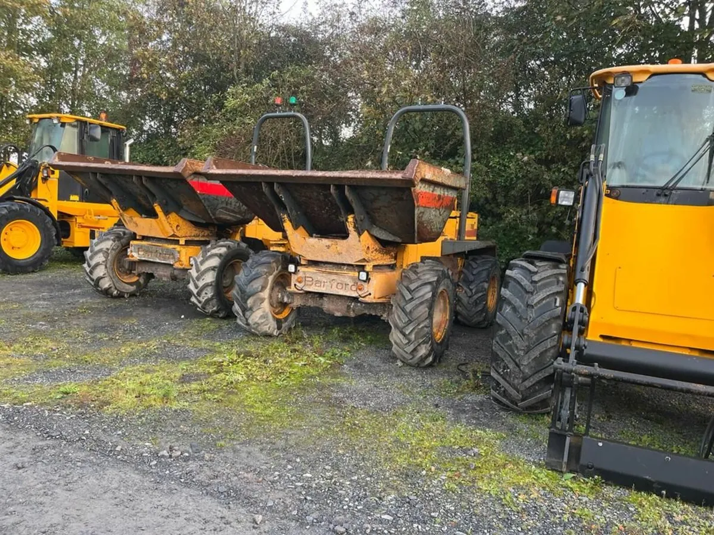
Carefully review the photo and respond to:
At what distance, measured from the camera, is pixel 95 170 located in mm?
6441

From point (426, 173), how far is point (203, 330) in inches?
124

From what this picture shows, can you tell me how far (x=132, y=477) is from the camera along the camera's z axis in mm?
2967

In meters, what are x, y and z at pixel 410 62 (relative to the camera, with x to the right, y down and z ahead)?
(1.02, -3.95, 10.62)

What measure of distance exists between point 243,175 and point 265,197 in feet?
1.04

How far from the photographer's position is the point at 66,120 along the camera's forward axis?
10352mm

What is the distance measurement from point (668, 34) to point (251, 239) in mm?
6789

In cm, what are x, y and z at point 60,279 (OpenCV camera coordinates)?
(-486, 20, 908)

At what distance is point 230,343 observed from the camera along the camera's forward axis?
562 centimetres

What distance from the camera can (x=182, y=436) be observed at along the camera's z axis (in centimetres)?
349

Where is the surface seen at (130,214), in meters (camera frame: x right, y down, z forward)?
(-2.80, -0.65, 6.85)

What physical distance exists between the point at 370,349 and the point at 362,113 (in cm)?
633

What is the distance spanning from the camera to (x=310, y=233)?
5.46 metres

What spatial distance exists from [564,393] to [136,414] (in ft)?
9.13

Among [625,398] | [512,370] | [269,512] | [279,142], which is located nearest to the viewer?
[269,512]

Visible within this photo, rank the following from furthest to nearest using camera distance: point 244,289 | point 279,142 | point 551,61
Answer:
point 279,142, point 551,61, point 244,289

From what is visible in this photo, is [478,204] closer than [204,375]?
No

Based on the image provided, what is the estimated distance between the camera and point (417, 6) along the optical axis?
1104cm

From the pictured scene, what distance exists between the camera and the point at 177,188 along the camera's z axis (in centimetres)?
628

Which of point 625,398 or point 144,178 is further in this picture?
point 144,178

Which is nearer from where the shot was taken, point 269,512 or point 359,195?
point 269,512

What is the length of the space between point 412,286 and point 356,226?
75cm

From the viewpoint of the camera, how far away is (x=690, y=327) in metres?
3.51
